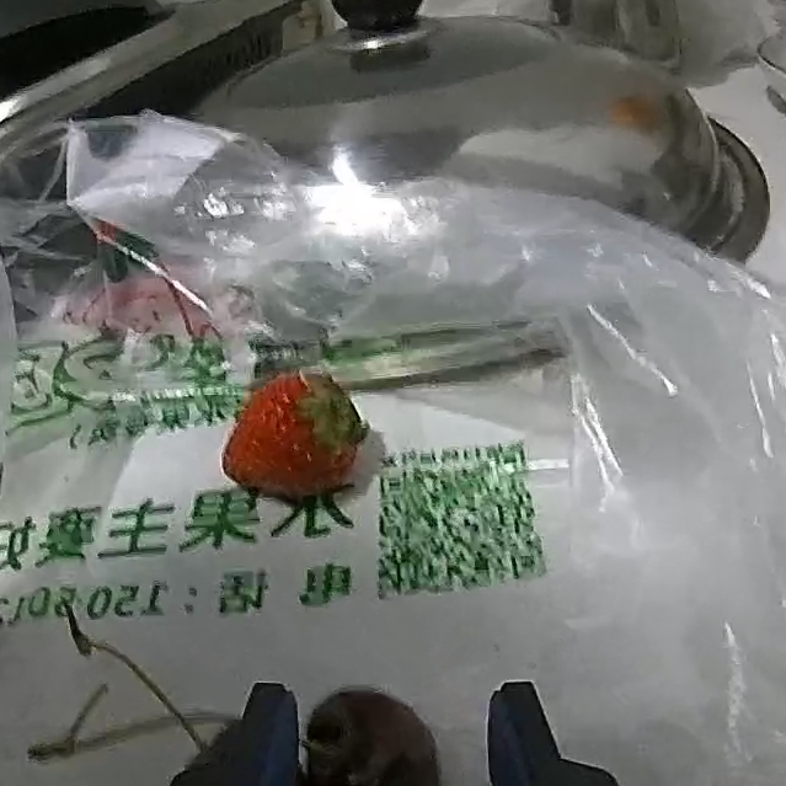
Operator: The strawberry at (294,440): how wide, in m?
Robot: I'd estimate 0.033 m.
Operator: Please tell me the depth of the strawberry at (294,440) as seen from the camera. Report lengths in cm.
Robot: Close to 19.0 cm.
